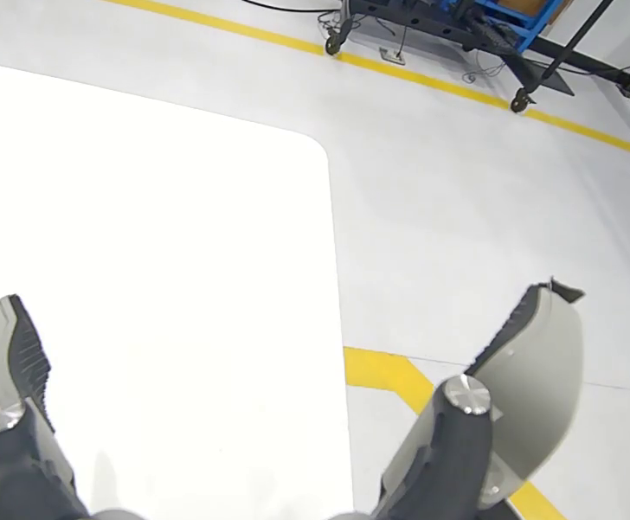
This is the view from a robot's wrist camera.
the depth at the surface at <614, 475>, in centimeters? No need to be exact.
115 cm from the camera.
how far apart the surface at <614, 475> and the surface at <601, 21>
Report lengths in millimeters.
They're about 2697 mm apart.
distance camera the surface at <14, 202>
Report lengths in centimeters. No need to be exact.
That's 29 cm.
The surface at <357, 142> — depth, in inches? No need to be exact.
Looks like 62 in.
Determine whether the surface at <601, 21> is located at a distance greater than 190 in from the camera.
No.
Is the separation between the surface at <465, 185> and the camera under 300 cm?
Yes.
